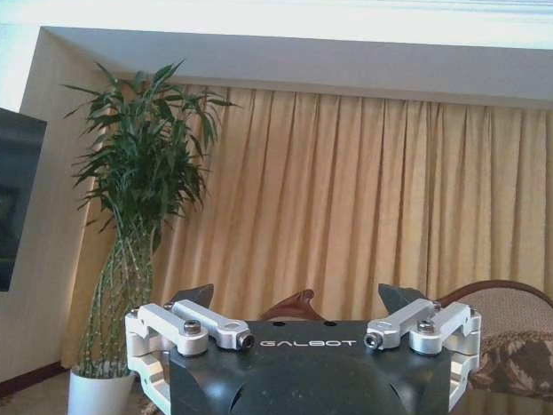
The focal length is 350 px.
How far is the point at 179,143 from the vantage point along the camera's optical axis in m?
2.112

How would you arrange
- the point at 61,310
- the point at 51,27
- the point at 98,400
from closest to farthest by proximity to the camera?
the point at 98,400 < the point at 51,27 < the point at 61,310

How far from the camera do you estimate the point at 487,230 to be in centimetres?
241.3

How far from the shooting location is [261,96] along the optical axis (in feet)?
9.014

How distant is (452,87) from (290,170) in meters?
1.213

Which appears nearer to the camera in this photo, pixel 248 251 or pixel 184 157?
pixel 184 157

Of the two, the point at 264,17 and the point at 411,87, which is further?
the point at 411,87

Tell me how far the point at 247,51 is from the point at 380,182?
50.21 inches

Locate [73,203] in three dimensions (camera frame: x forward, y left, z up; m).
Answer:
(2.571, 1.494, 0.032)

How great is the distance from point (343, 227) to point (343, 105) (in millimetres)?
941

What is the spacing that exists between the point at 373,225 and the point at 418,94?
988 millimetres

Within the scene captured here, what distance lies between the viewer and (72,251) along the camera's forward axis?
8.556 ft

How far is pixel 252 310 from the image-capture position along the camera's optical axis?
249.6 centimetres

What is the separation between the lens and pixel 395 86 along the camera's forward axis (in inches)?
92.68

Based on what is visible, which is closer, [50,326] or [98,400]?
[98,400]

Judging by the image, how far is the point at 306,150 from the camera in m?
2.641

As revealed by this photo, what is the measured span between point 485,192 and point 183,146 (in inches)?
82.40

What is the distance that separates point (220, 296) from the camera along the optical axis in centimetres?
250.8

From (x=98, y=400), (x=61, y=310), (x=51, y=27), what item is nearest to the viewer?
(x=98, y=400)

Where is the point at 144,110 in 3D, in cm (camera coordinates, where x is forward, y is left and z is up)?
(205.4, 77.5, 56.7)

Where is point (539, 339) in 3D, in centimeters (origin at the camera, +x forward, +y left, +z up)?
(154.5, -117.8, -59.0)

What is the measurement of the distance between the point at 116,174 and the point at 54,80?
3.176 ft

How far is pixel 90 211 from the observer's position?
270.5 cm
